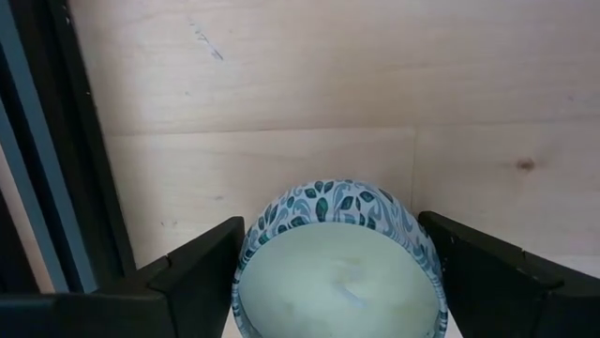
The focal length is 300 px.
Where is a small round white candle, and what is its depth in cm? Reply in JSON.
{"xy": [334, 284], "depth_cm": 8.7}
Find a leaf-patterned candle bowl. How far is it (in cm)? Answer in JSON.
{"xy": [349, 202], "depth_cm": 7.9}
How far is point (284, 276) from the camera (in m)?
0.087
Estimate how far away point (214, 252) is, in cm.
7.9
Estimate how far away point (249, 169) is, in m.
0.100
